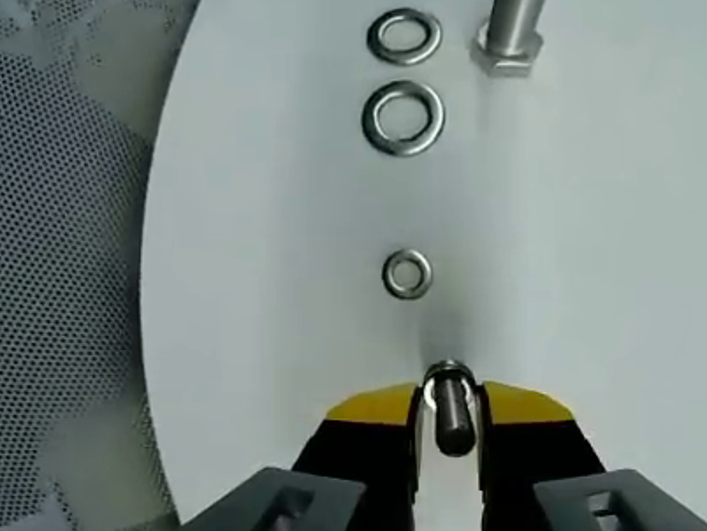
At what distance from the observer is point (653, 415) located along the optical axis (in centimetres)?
11.4

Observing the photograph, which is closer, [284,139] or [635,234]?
[635,234]

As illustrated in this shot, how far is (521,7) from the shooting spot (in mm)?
101

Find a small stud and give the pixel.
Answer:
[451,408]

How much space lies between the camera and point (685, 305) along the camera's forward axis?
0.12 meters

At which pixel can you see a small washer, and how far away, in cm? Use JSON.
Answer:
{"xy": [407, 273], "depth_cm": 14.4}

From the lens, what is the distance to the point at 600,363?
0.12m

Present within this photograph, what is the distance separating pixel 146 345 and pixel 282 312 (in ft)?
0.28

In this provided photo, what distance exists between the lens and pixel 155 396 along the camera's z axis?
6.65 inches

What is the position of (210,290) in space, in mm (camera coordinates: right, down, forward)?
(-67, 13, 164)

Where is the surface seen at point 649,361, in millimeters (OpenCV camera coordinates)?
(121, 46, 117)

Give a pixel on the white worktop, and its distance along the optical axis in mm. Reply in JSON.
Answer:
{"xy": [693, 259], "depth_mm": 115}

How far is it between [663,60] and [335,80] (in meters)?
0.18

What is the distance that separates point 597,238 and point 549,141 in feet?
0.15

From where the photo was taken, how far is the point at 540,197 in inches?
5.27

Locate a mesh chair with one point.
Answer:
(7, 206)

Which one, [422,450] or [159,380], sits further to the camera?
[159,380]

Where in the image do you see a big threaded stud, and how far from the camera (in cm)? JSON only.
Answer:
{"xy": [516, 0], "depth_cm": 9.9}

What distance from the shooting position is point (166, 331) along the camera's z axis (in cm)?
16.9

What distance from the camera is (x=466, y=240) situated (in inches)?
5.49

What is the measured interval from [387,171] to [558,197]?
0.07m

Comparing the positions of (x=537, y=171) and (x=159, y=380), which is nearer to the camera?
(x=537, y=171)
